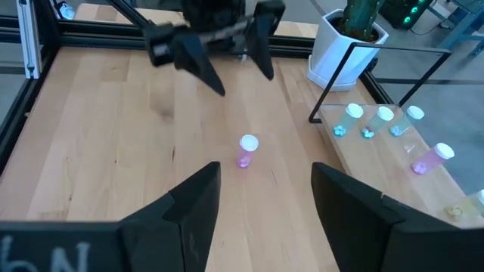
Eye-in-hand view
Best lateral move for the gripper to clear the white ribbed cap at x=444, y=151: left.
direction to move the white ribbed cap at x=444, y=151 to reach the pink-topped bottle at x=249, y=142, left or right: left
